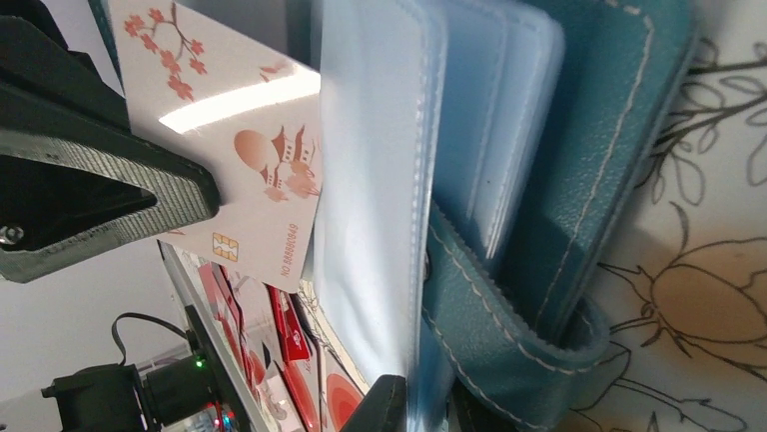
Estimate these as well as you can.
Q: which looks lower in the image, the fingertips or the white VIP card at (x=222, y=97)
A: The fingertips.
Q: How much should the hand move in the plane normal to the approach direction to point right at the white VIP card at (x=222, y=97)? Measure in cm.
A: Left by 5.2cm, up by 5.9cm.
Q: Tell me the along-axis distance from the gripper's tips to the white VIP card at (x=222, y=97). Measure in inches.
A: 1.4in.
